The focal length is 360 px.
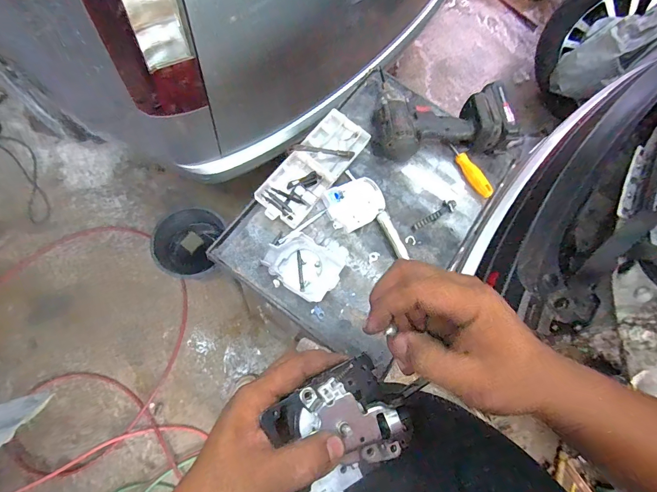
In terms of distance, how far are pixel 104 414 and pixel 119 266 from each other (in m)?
0.516

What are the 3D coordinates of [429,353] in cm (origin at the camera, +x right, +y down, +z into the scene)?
(6.8, 7.2, 24.3)

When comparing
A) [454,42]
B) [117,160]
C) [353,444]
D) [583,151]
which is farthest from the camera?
[454,42]

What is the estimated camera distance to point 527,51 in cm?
179.8

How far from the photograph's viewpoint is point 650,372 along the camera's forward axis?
0.720 m

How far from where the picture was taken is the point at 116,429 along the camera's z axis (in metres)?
1.180

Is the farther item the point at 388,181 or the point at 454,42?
the point at 454,42

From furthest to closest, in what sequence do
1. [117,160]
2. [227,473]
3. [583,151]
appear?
[117,160], [583,151], [227,473]

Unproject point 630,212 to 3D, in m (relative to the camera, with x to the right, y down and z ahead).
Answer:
(0.733, -0.082, 0.884)

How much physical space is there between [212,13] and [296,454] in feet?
3.367

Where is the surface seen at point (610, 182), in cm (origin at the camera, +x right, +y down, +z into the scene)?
(84.4, -19.0, 108.4)

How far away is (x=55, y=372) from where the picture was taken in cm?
122.2

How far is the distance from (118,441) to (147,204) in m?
0.864

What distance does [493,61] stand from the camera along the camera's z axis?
1.827m

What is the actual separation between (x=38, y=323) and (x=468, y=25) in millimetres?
2392

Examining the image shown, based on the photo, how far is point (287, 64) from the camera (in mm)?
1046

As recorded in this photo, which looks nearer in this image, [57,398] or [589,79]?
[57,398]

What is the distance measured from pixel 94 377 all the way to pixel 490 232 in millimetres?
1464

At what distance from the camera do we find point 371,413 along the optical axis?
0.270 meters

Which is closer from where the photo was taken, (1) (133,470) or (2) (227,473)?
(2) (227,473)

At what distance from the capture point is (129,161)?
1514mm

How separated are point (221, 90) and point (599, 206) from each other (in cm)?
118.7

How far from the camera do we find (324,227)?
0.582 m
